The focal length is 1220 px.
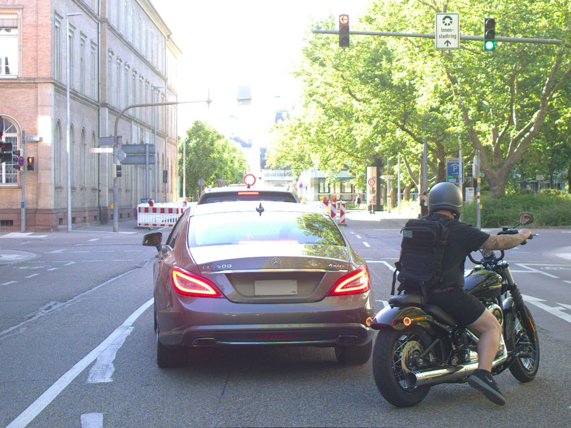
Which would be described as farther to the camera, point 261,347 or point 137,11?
point 137,11

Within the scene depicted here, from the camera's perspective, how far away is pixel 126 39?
2540 inches

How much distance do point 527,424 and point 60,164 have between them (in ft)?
137

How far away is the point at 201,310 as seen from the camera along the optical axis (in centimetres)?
961

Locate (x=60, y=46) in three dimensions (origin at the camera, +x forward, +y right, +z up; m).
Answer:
(48.27, -8.87, 6.56)

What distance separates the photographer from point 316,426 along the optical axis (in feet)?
26.3

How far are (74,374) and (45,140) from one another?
128ft

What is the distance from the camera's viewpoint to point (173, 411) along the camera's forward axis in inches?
340

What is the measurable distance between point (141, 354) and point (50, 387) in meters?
1.93

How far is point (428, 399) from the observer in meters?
8.62

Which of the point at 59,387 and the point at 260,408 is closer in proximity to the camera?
the point at 260,408

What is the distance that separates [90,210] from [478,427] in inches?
1869

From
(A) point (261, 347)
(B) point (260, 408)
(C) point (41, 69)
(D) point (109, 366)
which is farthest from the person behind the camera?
(C) point (41, 69)

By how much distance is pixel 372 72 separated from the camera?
232 feet

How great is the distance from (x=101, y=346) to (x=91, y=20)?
44.3 meters

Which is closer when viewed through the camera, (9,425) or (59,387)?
(9,425)

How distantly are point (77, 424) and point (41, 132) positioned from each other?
1626 inches

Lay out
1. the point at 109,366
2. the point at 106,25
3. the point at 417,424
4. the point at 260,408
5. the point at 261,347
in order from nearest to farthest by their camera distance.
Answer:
1. the point at 417,424
2. the point at 260,408
3. the point at 261,347
4. the point at 109,366
5. the point at 106,25

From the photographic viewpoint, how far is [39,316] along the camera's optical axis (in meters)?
15.6

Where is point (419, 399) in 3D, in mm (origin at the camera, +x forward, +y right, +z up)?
(8571, 938, -1292)

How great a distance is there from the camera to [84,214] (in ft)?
175

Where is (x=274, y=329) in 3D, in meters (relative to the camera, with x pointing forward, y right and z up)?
(9.58, -0.09, -0.90)

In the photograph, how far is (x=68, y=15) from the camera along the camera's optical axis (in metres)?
49.7
